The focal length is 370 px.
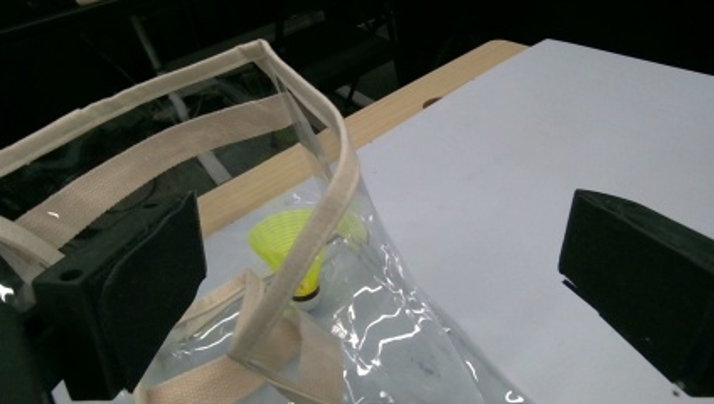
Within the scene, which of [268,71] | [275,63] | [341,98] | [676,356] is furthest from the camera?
[341,98]

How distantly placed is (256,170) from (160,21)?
116.6cm

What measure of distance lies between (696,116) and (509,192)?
10.35 inches

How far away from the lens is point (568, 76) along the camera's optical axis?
52.4 cm

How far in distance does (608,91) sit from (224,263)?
20.77 inches

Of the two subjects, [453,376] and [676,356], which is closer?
[676,356]

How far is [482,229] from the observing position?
351 mm

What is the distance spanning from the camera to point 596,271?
8.0 centimetres

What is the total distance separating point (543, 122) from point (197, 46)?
1.370 meters

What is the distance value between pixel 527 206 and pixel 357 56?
974mm

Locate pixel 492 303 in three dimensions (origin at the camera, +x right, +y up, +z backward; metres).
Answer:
(0.110, -0.083, -0.297)

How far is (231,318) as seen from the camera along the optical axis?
0.307 metres

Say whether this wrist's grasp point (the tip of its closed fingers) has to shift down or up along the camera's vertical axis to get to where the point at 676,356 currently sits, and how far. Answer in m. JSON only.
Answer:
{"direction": "down", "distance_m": 0.026}

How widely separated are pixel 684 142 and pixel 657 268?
18.26 inches

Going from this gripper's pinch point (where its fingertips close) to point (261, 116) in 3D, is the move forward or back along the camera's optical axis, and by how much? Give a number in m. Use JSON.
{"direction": "forward", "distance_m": 0.135}

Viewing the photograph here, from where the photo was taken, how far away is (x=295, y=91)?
0.611 ft

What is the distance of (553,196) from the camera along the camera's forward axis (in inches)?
14.58

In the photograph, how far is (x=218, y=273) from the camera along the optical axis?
352 millimetres

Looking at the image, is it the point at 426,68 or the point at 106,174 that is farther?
the point at 426,68

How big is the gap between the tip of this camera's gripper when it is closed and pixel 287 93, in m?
0.159

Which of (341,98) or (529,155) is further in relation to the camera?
(341,98)

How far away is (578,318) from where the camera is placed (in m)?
0.280

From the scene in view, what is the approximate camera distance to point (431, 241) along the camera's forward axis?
1.144 ft

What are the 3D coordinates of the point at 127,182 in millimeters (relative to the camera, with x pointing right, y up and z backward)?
(-153, 13, -242)

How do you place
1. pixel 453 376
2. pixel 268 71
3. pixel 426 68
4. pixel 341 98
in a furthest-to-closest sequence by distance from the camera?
pixel 341 98 > pixel 426 68 > pixel 453 376 > pixel 268 71

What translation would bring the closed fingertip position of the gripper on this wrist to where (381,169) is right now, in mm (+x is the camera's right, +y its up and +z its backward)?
(18, 41, -319)

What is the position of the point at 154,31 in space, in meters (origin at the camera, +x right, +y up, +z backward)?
(-0.728, 0.613, -1.298)
